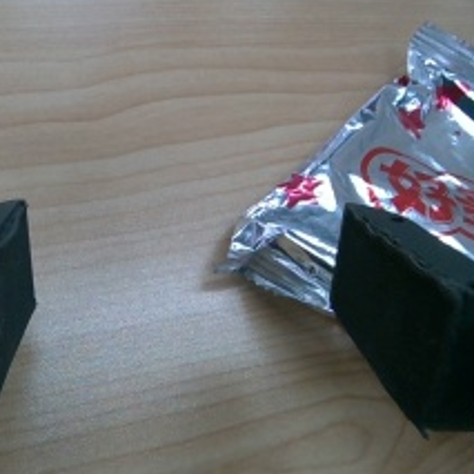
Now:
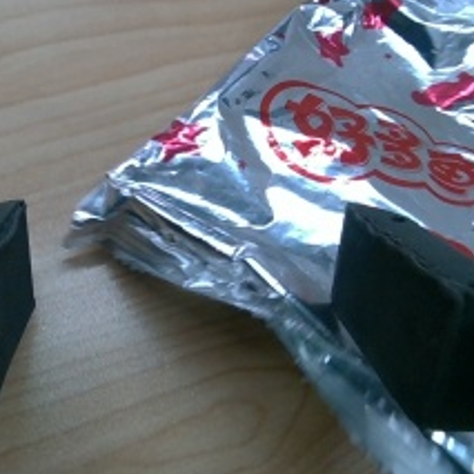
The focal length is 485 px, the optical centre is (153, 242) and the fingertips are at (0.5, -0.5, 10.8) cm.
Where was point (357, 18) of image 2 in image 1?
[431, 99]
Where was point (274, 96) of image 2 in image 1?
[370, 160]
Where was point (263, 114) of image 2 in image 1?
[364, 174]
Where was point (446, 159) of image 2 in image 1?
out of view
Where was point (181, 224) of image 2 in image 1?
[324, 258]
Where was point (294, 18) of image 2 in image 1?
[383, 96]
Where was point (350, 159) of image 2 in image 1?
[438, 217]
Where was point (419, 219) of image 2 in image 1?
out of view
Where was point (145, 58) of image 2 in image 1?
[260, 118]
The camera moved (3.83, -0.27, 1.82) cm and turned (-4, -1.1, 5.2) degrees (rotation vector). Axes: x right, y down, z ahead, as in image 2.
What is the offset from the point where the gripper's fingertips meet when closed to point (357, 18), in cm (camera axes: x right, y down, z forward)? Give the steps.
Match in image 1: (431, 99)
Lens distortion: small
Corrected for the turn = (431, 99) rotated by (4, 1.1, -5.2) degrees = (435, 33)
Shift in x = 435 − 357 = 78 px
Pixels from centre = 435 − 153 = 282 px
Depth = (focal length × move right − pixels from centre × move ahead) / shift = (485 × 3.83 − 282 × 1.82) / 78 = (1857.55 − 513.24) / 78 = 1344.31 / 78 = 17.2 cm
Right of the camera = (x − centre x) × depth / focal length = (357 − 153) × 17.2 / 485 = 7.2 cm
Down from the camera = (y − centre y) × depth / focal length = (18 − 242) × 17.2 / 485 = -7.9 cm
Offset = (right, down, depth) − fingertips = (7.2, -7.9, 17.2) − (0.5, -0.5, 10.8) = (6.7, -7.4, 6.4) cm
Would closing now pinch that exact spot? no
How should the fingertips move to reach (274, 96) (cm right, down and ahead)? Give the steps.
Match in image 1: (370, 160)
Lens distortion: small
Corrected for the turn = (370, 160) rotated by (4, 1.1, -5.2) degrees = (375, 103)
Shift in x = 375 − 274 = 101 px
Pixels from centre = 375 − 153 = 222 px
Depth = (focal length × move right − pixels from centre × move ahead) / shift = (485 × 3.83 − 222 × 1.82) / 101 = (1857.55 − 404.04) / 101 = 1453.51 / 101 = 14.4 cm
Right of the camera = (x − centre x) × depth / focal length = (274 − 153) × 14.4 / 485 = 3.6 cm
Down from the camera = (y − centre y) × depth / focal length = (96 − 242) × 14.4 / 485 = -4.3 cm
Offset = (right, down, depth) − fingertips = (3.6, -4.3, 14.4) − (0.5, -0.5, 10.8) = (3.1, -3.8, 3.6) cm
Would closing now pinch that exact spot? no
